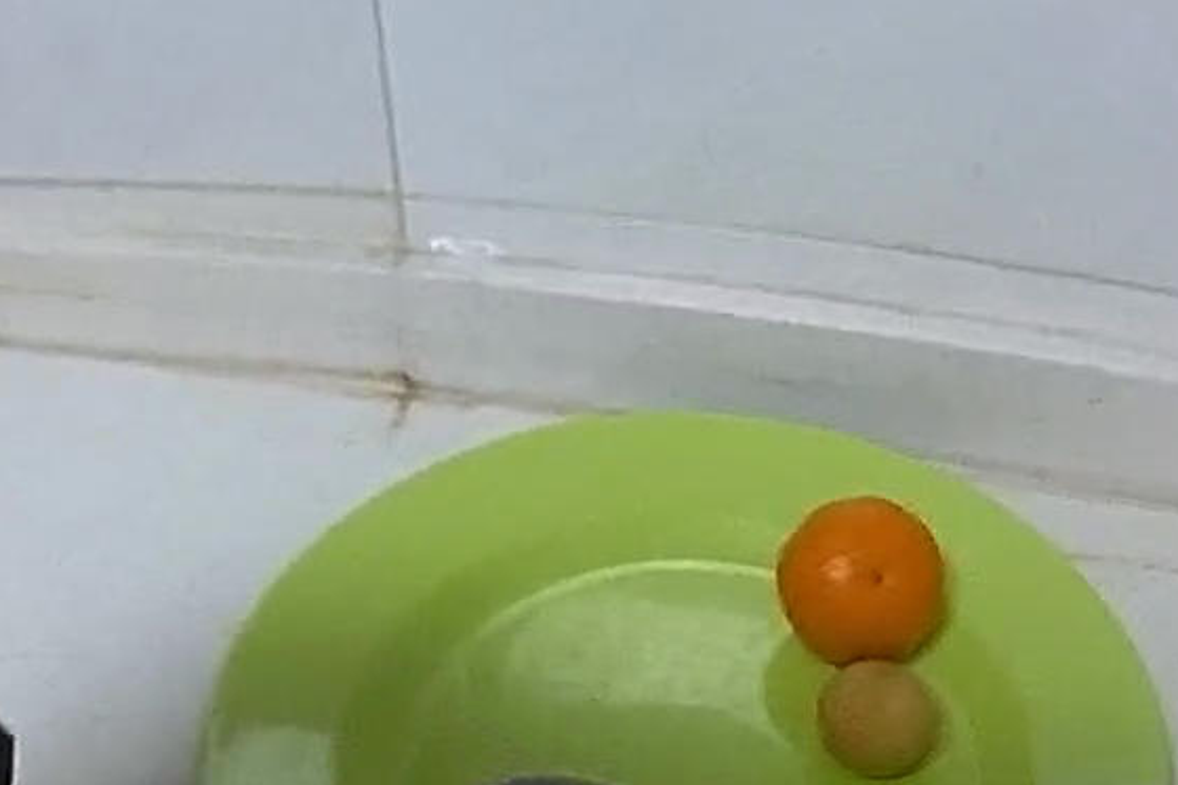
Horizontally in the image, is the green plate at pixel (560, 598) on the left or the right of the small orange at pixel (865, 560)?
Answer: Left.
Which direction, right or left, gets the green plate at pixel (560, 598) over to the brownish round fruit at pixel (876, 714)?
Answer: Right.
With the small orange at pixel (865, 560) as the fixed target, is the brownish round fruit at pixel (876, 714) moved down or up in the image?
Answer: Up.
Please say whether the small orange at pixel (865, 560) is narrow enough for gripper fingers that open to 0.02 meters. Reply YES or NO.
Answer: NO.
